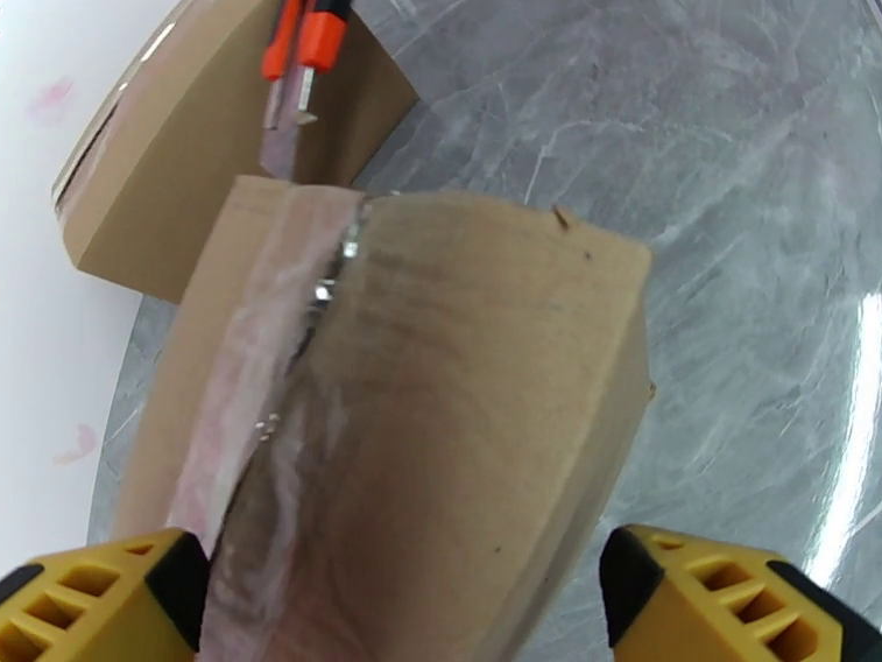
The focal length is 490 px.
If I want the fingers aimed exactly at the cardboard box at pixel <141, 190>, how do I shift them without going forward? To center the cardboard box at pixel <141, 190> on the tool axis, the gripper moves 15.6 cm to the left and 3.6 cm up.
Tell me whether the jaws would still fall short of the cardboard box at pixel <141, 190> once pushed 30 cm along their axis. no
